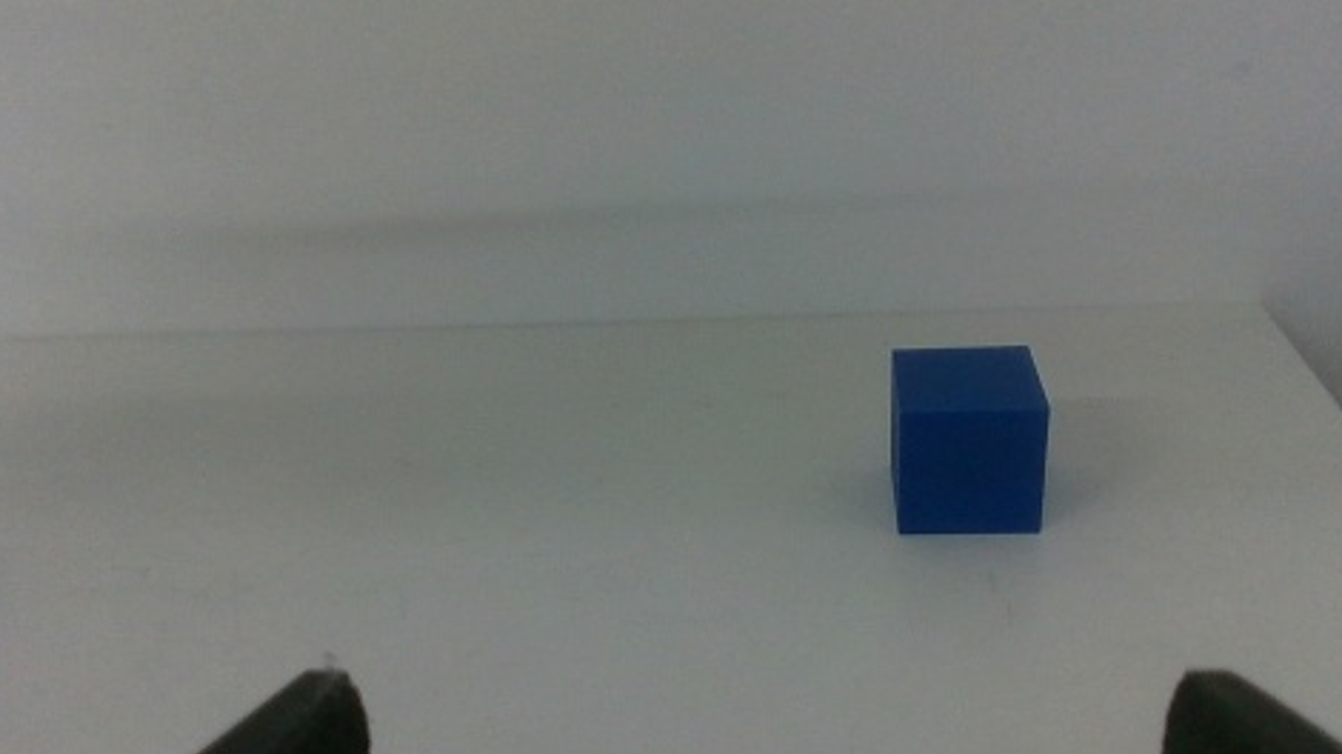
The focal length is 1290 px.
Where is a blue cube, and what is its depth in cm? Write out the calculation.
Position in the image: (972, 441)
Opposite edges: (970, 349), (970, 532)
Size in the image = 532 - 349 = 183 px
Actual size ≈ 6.5 cm
Depth = focal length · actual size / size in the image = 1290 · 6.5 / 183 = 45.8 cm
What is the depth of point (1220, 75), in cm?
56.7
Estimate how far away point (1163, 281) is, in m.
0.613
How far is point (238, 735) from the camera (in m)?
0.102
